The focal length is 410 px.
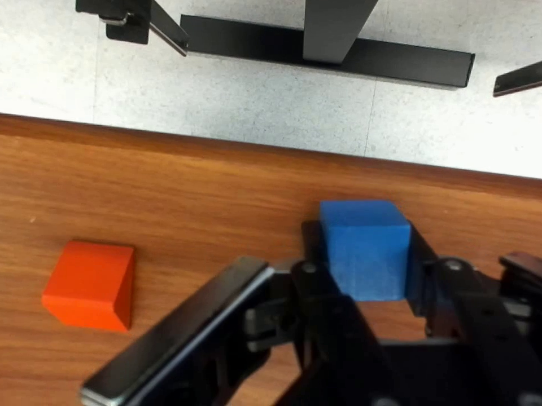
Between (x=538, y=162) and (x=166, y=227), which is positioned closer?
(x=166, y=227)

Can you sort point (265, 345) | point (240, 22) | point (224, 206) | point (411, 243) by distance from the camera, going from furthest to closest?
1. point (240, 22)
2. point (224, 206)
3. point (411, 243)
4. point (265, 345)

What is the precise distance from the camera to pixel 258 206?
17.4 cm

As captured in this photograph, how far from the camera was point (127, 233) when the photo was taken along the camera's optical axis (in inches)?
7.11

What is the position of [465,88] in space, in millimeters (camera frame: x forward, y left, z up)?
(795, -382, 226)

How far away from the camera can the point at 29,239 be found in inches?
7.26

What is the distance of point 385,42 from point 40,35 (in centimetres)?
68.3

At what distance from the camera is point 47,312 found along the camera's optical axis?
18.9 cm

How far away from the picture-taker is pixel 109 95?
2.853 feet

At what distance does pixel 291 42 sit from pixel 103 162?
0.674 m

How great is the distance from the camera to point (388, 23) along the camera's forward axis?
79.1 centimetres

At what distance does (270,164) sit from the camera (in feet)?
0.565

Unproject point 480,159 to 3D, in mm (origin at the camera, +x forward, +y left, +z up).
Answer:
(814, -423, 87)

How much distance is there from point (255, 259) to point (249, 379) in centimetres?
8.7

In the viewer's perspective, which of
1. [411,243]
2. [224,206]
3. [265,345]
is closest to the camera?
[265,345]

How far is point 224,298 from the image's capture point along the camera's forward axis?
109 mm

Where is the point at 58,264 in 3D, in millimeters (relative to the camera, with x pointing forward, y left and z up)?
(174, 86, -25)

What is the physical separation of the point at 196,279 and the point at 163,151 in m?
0.056

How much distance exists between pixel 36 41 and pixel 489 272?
3.143 ft

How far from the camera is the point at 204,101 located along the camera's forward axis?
2.798ft

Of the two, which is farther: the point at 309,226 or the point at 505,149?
the point at 505,149

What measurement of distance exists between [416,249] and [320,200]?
46 mm
